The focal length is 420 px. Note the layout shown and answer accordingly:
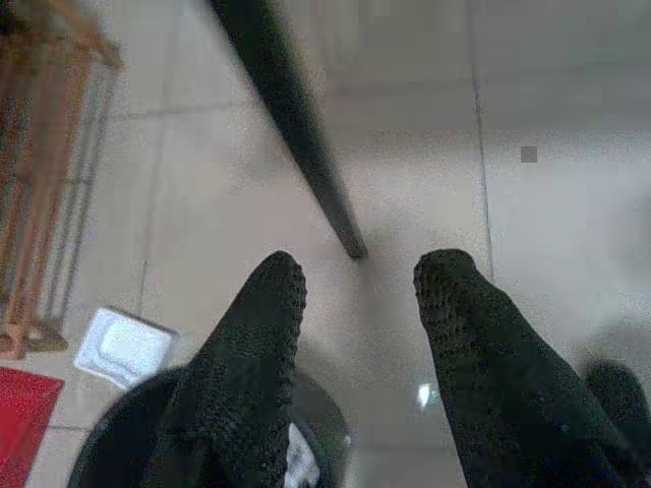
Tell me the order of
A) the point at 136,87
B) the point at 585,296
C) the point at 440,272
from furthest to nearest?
the point at 136,87 > the point at 585,296 > the point at 440,272

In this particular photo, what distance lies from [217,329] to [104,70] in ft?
3.051

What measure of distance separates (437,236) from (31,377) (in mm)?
662

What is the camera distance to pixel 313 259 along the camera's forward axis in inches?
24.38

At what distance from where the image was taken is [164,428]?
5.7 centimetres

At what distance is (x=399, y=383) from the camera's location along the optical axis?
554mm

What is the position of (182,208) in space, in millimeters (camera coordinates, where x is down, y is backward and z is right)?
(-61, -697, -241)

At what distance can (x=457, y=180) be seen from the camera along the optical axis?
2.032 ft

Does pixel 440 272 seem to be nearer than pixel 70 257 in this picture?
Yes

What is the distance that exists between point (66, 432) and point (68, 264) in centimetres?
26.5

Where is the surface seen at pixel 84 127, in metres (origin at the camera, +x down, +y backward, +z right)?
(-0.225, -0.784, -0.459)

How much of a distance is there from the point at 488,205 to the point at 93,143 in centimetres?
70.7

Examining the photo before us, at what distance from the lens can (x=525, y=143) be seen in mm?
621

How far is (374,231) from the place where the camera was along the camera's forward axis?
2.015 feet

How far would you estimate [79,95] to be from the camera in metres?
0.782

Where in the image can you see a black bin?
(123,451)

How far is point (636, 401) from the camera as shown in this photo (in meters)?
0.493

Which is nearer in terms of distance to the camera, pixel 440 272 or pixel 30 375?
pixel 440 272
